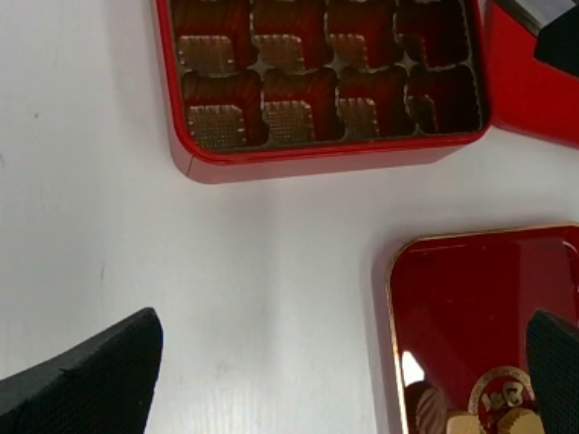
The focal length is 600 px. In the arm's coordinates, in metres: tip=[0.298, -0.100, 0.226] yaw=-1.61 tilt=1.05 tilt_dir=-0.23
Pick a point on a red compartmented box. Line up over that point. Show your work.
Red compartmented box: at (319, 37)
Where the gripper would land: (231, 334)
Error right in the image ≈ 0.043 m
Error up in the image ≈ 0.178 m
Image right, in the arm's axes = (cos(yaw), sin(yaw)) = (cos(-1.61), sin(-1.61)) = (-0.039, -0.999)
Image up, in the arm's axes = (-sin(yaw), cos(yaw)) = (0.999, -0.039)
Move = error right × image right + error up × image up = 0.043 × (-0.039, -0.999) + 0.178 × (0.999, -0.039) = (0.176, -0.050) m
New position = tip + move = (0.298, -0.100) + (0.176, -0.050) = (0.474, -0.150) m
Length of the move = √(0.176² + (-0.050)²) = 0.183 m
Lined up before moving (within 0.02 m)? 0.183 ≥ 0.02, so no
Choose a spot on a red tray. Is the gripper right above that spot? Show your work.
Red tray: at (468, 290)
Where the gripper would land: (231, 334)
Error right in the image ≈ 0.154 m
Error up in the image ≈ 0.030 m
Image right, in the arm's axes = (cos(yaw), sin(yaw)) = (cos(-1.61), sin(-1.61)) = (-0.039, -0.999)
Image up, in the arm's axes = (-sin(yaw), cos(yaw)) = (0.999, -0.039)
Move = error right × image right + error up × image up = 0.154 × (-0.039, -0.999) + 0.030 × (0.999, -0.039) = (0.024, -0.155) m
New position = tip + move = (0.298, -0.100) + (0.024, -0.155) = (0.322, -0.255) m
Length of the move = √(0.024² + (-0.155)²) = 0.157 m
Lined up (within 0.02 m)? 0.157 ≥ 0.02, so no
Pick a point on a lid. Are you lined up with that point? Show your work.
Lid: at (556, 107)
Where the gripper would land: (231, 334)
Error right in the image ≈ 0.226 m
Error up in the image ≈ 0.164 m
Image right, in the arm's axes = (cos(yaw), sin(yaw)) = (cos(-1.61), sin(-1.61)) = (-0.039, -0.999)
Image up, in the arm's axes = (-sin(yaw), cos(yaw)) = (0.999, -0.039)
Move = error right × image right + error up × image up = 0.226 × (-0.039, -0.999) + 0.164 × (0.999, -0.039) = (0.155, -0.232) m
New position = tip + move = (0.298, -0.100) + (0.155, -0.232) = (0.453, -0.332) m
Length of the move = √(0.155² + (-0.232)²) = 0.279 m
Lined up (within 0.02 m)? 0.279 ≥ 0.02, so no
